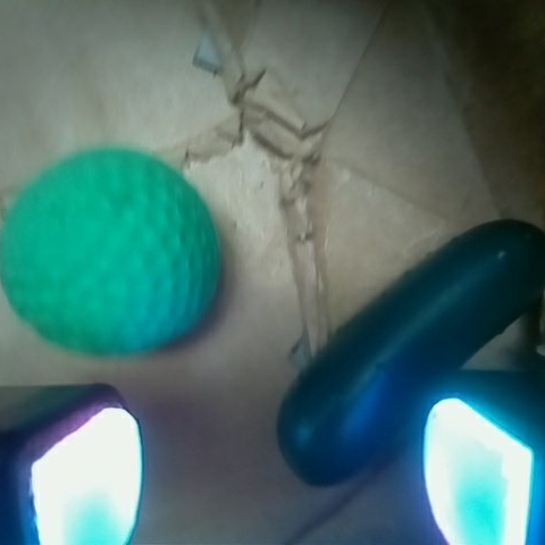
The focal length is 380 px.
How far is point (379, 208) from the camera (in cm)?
9.2
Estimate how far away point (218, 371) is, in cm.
9.2
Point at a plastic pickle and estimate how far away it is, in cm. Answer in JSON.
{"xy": [411, 352], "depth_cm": 7.1}
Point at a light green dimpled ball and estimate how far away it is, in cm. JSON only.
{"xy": [109, 251], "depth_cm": 5.9}
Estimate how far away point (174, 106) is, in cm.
9.2
